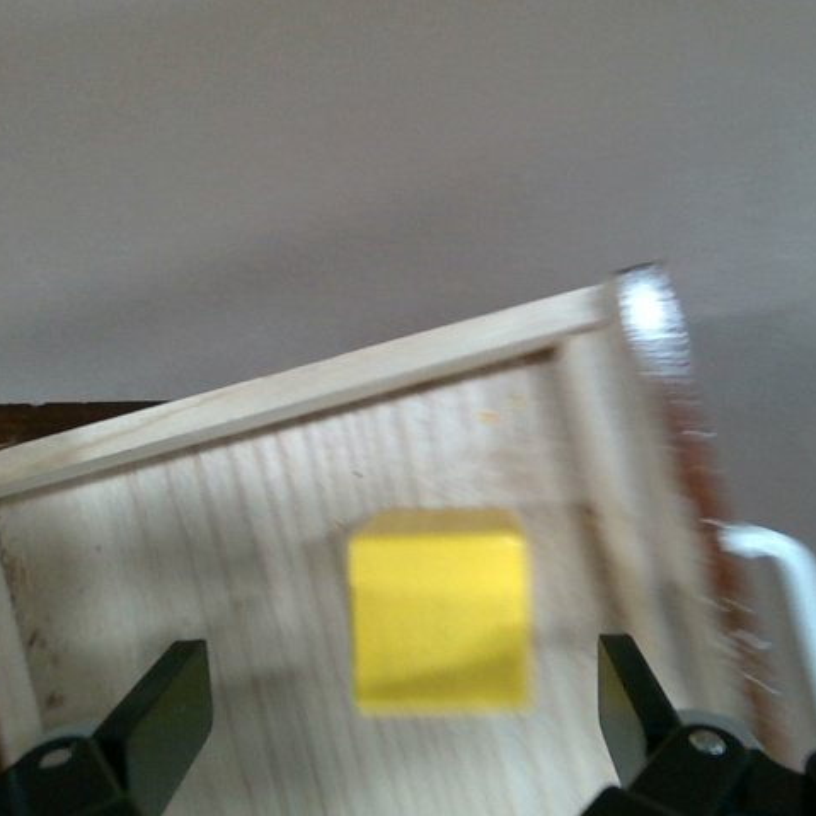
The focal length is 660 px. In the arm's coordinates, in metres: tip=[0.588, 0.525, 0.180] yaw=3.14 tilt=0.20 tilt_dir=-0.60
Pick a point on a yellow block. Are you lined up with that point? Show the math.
Yellow block: pixel (438, 576)
Spot straight below the gripper: (427, 612)
Error right in the image ≈ 0.004 m
Error up in the image ≈ 0.010 m
Image right, in the arm's axes = (cos(yaw), sin(yaw)) = (cos(3.14), sin(3.14)) = (-1.000, 0.002)
Image up, in the arm's axes = (-sin(yaw), cos(yaw)) = (-0.002, -1.000)
Move = error right · image right + error up · image up = 0.004 · (-1.000, 0.002) + 0.010 · (-0.002, -1.000) = (-0.004, -0.010) m
Goal = tip + move = (0.588, 0.525) + (-0.004, -0.010) = (0.584, 0.515) m
Distance to move = √((-0.004)² + (-0.010)²) = 0.011 m
Lined up (within 0.02 m)? 0.011 < 0.02, so yes
